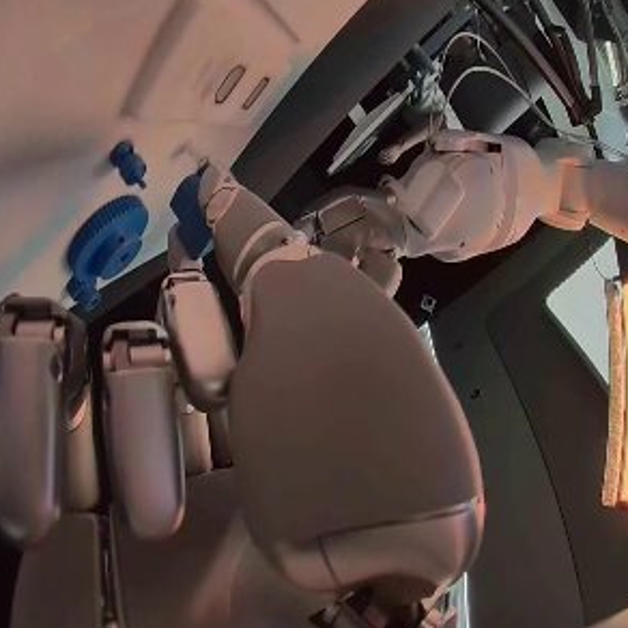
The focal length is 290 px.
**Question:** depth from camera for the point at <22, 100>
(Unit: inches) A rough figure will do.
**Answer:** 2

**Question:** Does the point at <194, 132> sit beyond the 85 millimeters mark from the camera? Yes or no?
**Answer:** Yes.

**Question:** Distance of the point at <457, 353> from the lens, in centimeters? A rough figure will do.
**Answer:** 251

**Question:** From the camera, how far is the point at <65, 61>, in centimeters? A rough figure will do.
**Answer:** 5

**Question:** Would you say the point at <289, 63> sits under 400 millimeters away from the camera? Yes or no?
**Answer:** Yes.

